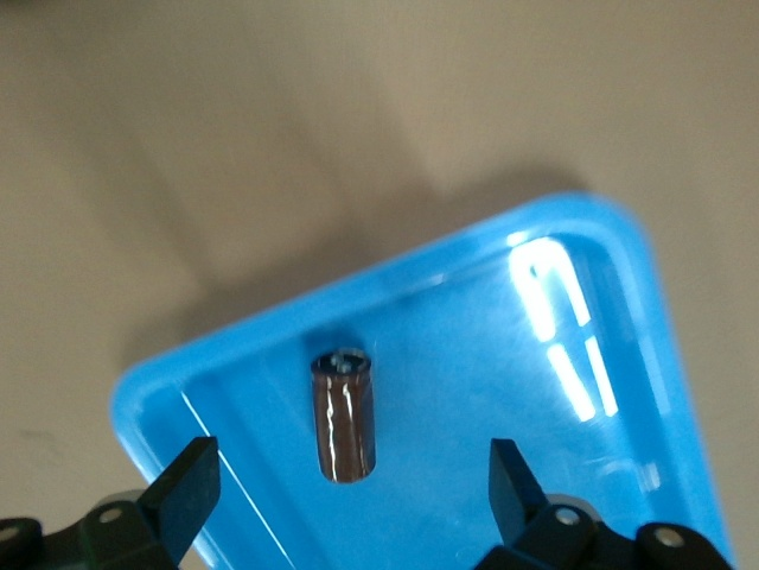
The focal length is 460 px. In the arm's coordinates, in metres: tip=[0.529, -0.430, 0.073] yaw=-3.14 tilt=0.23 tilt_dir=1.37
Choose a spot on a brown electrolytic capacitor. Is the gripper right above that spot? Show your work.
Brown electrolytic capacitor: at (344, 398)
Spot straight below the gripper: (364, 400)
Error right in the picture ≈ -0.009 m
Error up in the picture ≈ 0.003 m
Picture right, in the arm's axes = (cos(yaw), sin(yaw)) = (cos(-3.14), sin(-3.14)) = (-1.000, -0.002)
Picture up, in the arm's axes = (-sin(yaw), cos(yaw)) = (0.002, -1.000)
Move = error right × picture right + error up × picture up = -0.009 × (-1.000, -0.002) + 0.003 × (0.002, -1.000) = (0.009, -0.003) m
Goal = tip + move = (0.529, -0.430) + (0.009, -0.003) = (0.538, -0.433) m
Length of the move = √(0.009² + (-0.003)²) = 0.009 m
Lined up (within 0.02 m)? 0.009 < 0.02, so yes
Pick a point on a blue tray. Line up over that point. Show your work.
Blue tray: at (523, 329)
Spot straight below the gripper: (364, 400)
Error right in the picture ≈ 0.075 m
Error up in the picture ≈ 0.022 m
Picture right, in the arm's axes = (cos(yaw), sin(yaw)) = (cos(-3.14), sin(-3.14)) = (-1.000, -0.002)
Picture up, in the arm's axes = (-sin(yaw), cos(yaw)) = (0.002, -1.000)
Move = error right × picture right + error up × picture up = 0.075 × (-1.000, -0.002) + 0.022 × (0.002, -1.000) = (-0.075, -0.022) m
Goal = tip + move = (0.529, -0.430) + (-0.075, -0.022) = (0.454, -0.452) m
Length of the move = √((-0.075)² + (-0.022)²) = 0.078 m
Already lined up (within 0.02 m)? 0.078 ≥ 0.02, so no
